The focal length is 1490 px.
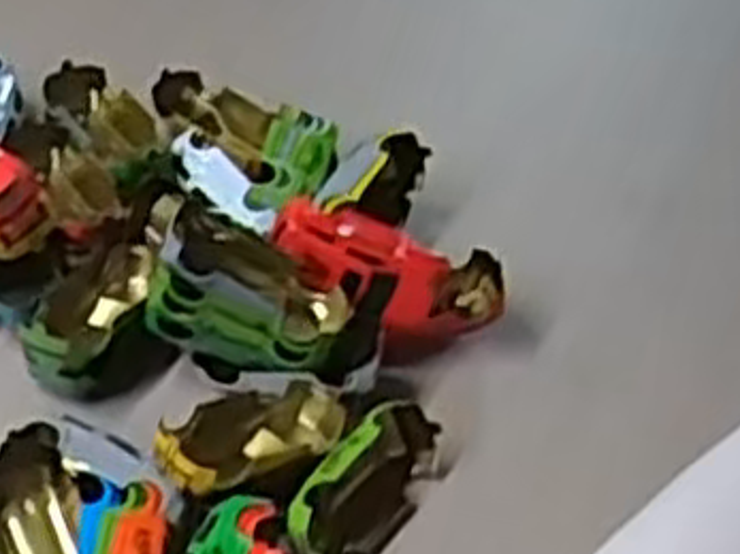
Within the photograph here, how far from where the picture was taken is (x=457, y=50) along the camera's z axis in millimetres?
813

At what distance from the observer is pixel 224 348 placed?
0.49 metres

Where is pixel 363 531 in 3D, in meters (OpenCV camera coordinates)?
(-0.002, 0.080, 0.471)

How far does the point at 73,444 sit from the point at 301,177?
0.471 ft

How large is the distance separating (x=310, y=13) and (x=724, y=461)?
45.7 centimetres

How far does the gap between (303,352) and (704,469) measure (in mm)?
140

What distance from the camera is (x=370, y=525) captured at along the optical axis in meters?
0.47

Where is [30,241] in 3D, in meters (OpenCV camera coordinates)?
(-0.119, -0.012, 0.514)

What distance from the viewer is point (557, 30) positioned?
79.0 cm

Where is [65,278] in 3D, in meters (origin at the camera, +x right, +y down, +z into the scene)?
(-0.109, 0.000, 0.525)

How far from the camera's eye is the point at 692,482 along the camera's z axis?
404 mm

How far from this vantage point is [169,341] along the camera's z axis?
1.632 ft

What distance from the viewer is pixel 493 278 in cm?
52.6

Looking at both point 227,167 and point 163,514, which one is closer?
point 163,514

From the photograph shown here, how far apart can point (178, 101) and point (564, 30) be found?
0.26 meters

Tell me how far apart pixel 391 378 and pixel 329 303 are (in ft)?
0.13

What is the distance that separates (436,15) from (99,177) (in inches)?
11.28

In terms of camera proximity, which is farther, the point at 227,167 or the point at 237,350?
the point at 227,167

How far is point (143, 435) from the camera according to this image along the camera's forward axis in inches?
19.82

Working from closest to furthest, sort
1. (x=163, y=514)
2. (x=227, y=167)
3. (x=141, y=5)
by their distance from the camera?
(x=163, y=514) < (x=227, y=167) < (x=141, y=5)

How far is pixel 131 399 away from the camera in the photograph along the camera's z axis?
50.2 centimetres

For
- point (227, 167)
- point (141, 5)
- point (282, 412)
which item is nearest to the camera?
point (282, 412)

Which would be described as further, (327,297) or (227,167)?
(227,167)
